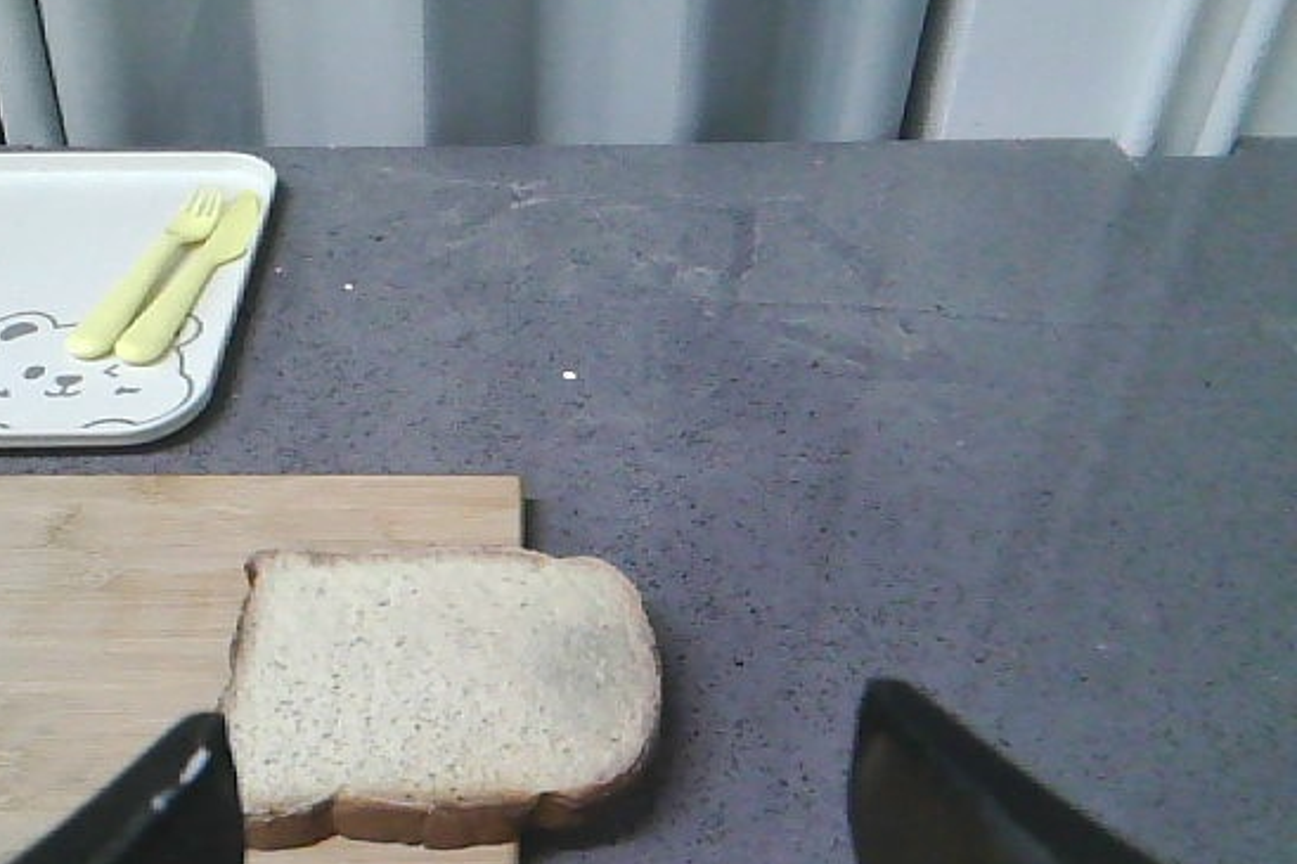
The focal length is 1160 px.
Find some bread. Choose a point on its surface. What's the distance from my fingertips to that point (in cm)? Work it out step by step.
Where the fingertips would meet: at (562, 784), depth ~ 11.7 cm
Bread: at (427, 694), depth ~ 36.3 cm
Ahead = object depth - fingertip depth = 36.3 - 11.7 = 24.6 cm
Right of the fingertips ~ -3.6 cm
Down from the fingertips ~ 4.0 cm
Straight-line distance = sqrt(ahead**2 + right**2 + down**2) = sqrt(24.6**2 + (-3.6)**2 + 4.0**2) = 25.2 cm
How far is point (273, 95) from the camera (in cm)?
76.7
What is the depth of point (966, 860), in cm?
8.7
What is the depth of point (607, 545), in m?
0.46
